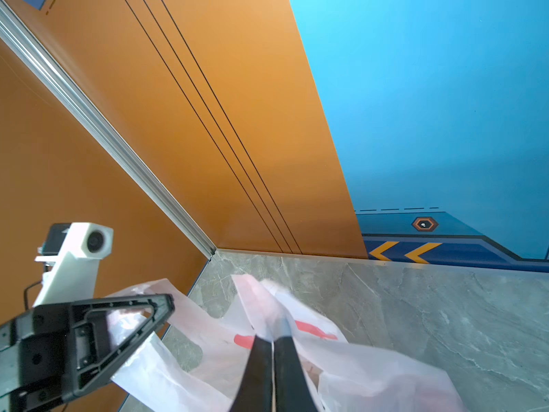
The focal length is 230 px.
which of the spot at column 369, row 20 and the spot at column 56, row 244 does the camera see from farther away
The spot at column 369, row 20

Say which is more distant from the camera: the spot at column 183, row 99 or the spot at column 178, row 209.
The spot at column 178, row 209

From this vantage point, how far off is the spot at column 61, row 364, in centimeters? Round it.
About 18 cm

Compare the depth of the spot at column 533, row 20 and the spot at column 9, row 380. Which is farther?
The spot at column 533, row 20

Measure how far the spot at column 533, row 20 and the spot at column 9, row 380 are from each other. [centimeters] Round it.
About 56 cm

